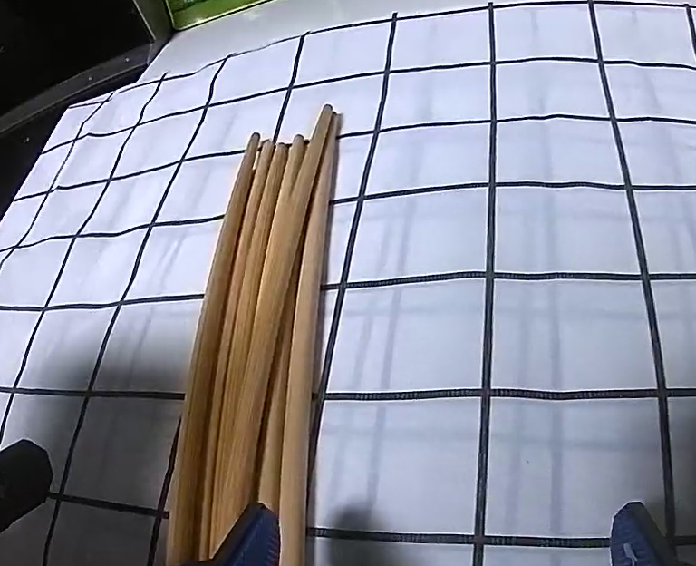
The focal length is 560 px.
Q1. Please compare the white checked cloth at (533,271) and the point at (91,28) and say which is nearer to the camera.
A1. white checked cloth at (533,271)

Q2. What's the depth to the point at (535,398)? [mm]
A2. 136

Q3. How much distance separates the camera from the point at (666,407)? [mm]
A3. 122

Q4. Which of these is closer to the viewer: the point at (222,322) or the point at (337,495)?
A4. point at (337,495)

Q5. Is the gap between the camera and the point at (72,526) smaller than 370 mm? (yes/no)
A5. Yes

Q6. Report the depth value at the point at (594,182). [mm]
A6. 175

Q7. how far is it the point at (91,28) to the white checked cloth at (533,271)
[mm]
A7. 380

